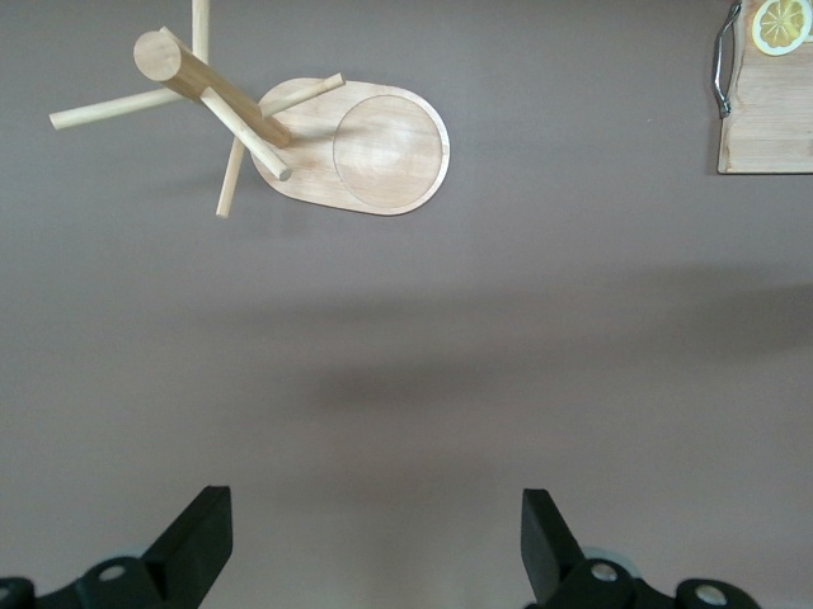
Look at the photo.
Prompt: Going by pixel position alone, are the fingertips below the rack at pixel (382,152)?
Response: yes

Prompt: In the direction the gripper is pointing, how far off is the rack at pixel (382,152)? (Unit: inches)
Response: 15.4

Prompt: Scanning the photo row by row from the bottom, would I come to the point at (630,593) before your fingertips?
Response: yes

